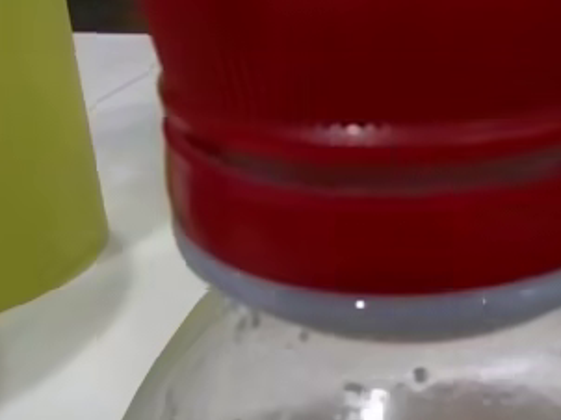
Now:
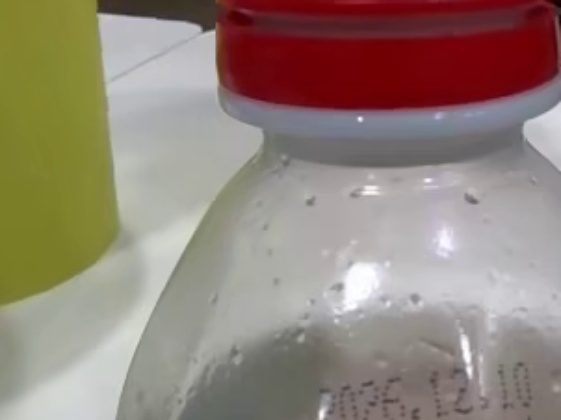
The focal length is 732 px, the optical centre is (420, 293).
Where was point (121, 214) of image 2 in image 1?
[113, 222]
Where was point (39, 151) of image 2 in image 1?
[11, 154]
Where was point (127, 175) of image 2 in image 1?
[121, 183]
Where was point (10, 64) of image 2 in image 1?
out of view
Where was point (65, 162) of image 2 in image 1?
[41, 165]
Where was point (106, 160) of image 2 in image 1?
[89, 164]
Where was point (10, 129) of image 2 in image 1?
out of view
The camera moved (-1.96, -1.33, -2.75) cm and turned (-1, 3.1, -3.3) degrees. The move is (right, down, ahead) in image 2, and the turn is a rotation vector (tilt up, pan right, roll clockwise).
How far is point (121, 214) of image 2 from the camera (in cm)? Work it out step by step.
Match in image 1: (113, 222)
Lens distortion: small
Without the rotation = (113, 222) rotated by (1, -3.1, 3.3) degrees = (70, 188)
Parallax in x = 70 - 121 = -51 px
Pixels from centre = 70 - 420 = -350 px
Depth = (focal length · move right - pixels from centre · move ahead) / parallax = (732 · (-1.96) - (-350) · (-2.75)) / (-51) = (-1434.72 - 962.5) / (-51) = -2397.22 / (-51) = 47.0 cm
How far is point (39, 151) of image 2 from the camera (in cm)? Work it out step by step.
Match in image 1: (11, 154)
Lens distortion: small
Without the rotation = (11, 154) rotated by (1, -3.1, 3.3) degrees = (-35, 111)
Parallax in x = -35 - 39 = -74 px
Pixels from centre = -35 - 420 = -455 px
Depth = (focal length · move right - pixels from centre · move ahead) / parallax = (732 · (-1.96) - (-455) · (-2.75)) / (-74) = (-1434.72 - 1251.25) / (-74) = -2685.97 / (-74) = 36.3 cm
